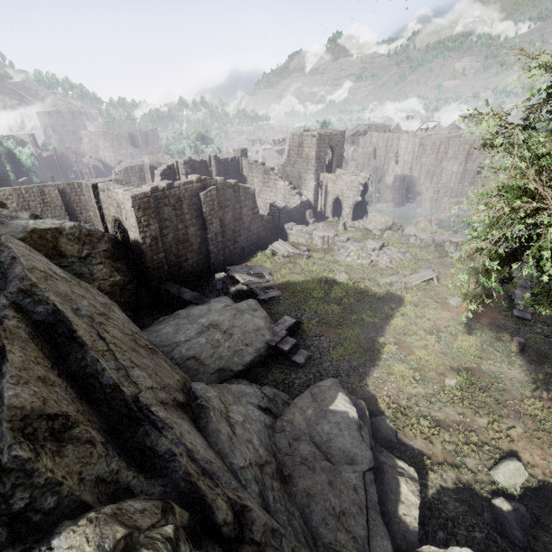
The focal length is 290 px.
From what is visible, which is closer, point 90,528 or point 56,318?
point 90,528

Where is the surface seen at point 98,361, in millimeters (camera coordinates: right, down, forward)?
(-4024, 1942, 6545)

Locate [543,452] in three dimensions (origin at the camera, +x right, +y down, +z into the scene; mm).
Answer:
(8635, 5676, 9483)

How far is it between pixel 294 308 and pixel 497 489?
38.2 feet

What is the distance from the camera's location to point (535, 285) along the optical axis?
58.7ft

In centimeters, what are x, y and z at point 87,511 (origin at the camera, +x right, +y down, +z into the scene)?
(-246, 306, 377)

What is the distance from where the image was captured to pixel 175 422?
6.11 meters

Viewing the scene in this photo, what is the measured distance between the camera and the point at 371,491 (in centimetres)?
748

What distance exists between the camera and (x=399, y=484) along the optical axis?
26.0 feet

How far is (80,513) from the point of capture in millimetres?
3794

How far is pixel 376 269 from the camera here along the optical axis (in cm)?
2208

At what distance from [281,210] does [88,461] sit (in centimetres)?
2598

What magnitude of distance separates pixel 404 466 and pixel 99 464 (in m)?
8.01

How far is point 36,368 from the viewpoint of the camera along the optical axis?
538 cm

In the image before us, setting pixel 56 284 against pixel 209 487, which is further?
pixel 56 284

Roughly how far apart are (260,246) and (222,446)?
71.7 feet

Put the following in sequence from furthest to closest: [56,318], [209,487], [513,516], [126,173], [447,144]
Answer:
1. [447,144]
2. [126,173]
3. [513,516]
4. [56,318]
5. [209,487]

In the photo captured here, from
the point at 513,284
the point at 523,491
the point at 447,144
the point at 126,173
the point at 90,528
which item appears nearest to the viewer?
the point at 90,528

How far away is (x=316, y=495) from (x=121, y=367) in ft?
18.7

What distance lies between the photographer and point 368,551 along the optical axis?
20.6 ft

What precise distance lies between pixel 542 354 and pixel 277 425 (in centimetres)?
1272

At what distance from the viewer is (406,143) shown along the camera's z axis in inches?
2255

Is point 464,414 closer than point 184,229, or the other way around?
point 464,414
